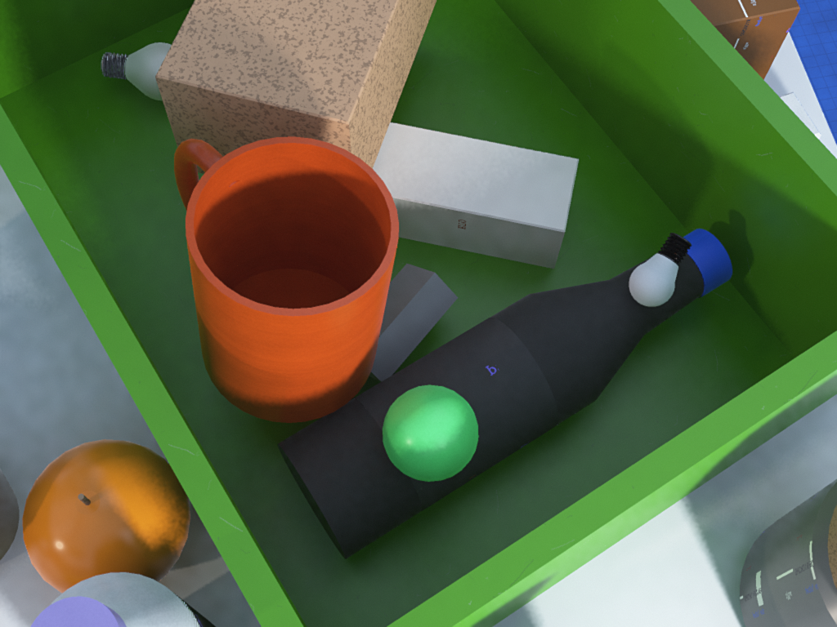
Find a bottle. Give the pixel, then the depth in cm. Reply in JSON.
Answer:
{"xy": [503, 386], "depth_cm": 47.0}

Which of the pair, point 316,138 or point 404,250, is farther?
point 404,250

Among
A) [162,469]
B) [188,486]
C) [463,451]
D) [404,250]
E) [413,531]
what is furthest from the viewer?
[404,250]

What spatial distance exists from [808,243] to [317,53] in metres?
0.236

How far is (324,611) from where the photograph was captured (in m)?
0.488

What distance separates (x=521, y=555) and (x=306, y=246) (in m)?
0.182

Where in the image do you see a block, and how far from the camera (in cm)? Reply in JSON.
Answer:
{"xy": [409, 317], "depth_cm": 51.0}

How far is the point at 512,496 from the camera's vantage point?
1.674 feet

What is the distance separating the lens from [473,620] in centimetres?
40.4

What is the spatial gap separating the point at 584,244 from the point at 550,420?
121 mm

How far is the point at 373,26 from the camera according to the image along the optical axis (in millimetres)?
479

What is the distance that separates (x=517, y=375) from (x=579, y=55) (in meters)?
0.200

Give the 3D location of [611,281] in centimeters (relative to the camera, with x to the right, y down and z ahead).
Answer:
(9.3, -1.6, 51.1)

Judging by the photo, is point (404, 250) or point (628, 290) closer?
point (628, 290)

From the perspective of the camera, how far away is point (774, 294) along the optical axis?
0.526 metres

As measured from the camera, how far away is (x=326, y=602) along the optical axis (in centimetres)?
49.0

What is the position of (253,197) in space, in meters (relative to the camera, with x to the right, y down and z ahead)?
(-0.069, -0.049, 0.446)

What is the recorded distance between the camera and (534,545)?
1.261ft

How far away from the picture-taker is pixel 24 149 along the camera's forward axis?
1.473 feet
